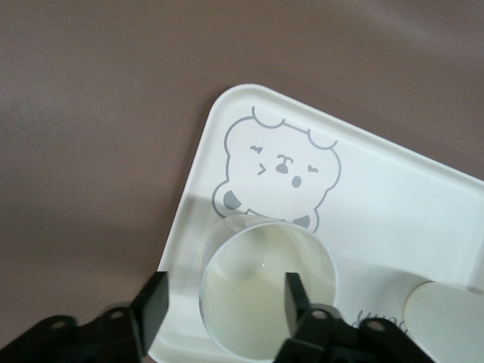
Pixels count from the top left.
Where is the cup at column 251, row 251 vertically relative to where my hand is pointing, in the wrist camera image? Use mm.
up 4 mm
Check whether the tray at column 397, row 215 sits less than 400 mm away from the jaw tips.
A: Yes B: No
A: Yes
how far in front of the tool tip is the cup at column 251, row 251, along the approach
A: 137 mm B: 66 mm C: 287 mm
B: 66 mm
Is the cup at column 251, row 251 further left than the gripper is?
A: No B: Yes
A: No
